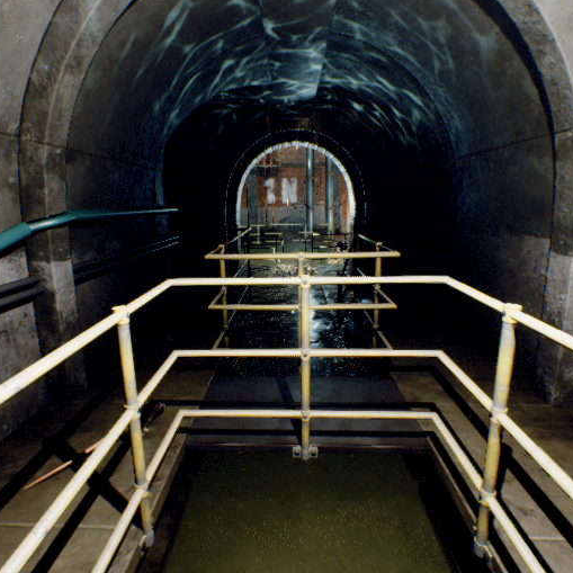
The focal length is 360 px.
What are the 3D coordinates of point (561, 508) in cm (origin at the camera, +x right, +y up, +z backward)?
(155, -125, -211)

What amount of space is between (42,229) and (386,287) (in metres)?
7.45

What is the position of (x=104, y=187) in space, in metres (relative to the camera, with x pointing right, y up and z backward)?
(-2.09, 1.13, -4.03)

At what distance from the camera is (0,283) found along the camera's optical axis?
262 centimetres

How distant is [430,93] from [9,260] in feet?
16.8

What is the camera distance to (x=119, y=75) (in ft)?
11.7

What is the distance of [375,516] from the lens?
3215 millimetres

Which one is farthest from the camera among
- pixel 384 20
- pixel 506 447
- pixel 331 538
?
pixel 384 20

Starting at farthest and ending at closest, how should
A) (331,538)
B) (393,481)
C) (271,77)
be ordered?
(271,77) → (393,481) → (331,538)

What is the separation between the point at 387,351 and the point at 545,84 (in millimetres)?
2348

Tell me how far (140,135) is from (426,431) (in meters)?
4.62

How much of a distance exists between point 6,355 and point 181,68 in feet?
12.5

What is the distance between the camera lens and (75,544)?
72.7 inches

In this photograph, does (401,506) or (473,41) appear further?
(473,41)

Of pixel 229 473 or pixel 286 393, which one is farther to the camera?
pixel 229 473

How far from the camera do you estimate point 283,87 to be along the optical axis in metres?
6.54

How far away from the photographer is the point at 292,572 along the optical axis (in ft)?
8.92

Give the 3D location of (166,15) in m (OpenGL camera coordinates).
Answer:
(-1.17, 2.63, -3.43)

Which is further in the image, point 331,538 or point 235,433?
point 331,538

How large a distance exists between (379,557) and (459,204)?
169 inches

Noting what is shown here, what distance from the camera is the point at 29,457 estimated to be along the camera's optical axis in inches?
97.5

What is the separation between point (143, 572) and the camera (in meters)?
2.40

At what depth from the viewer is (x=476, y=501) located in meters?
2.15
